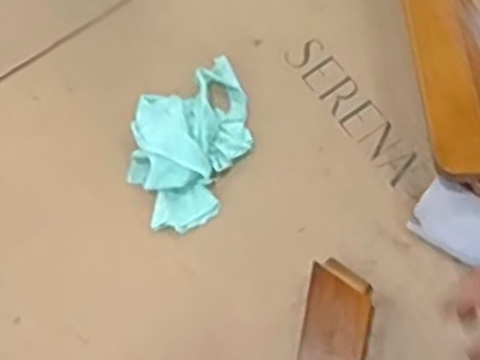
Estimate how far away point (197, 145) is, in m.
0.857
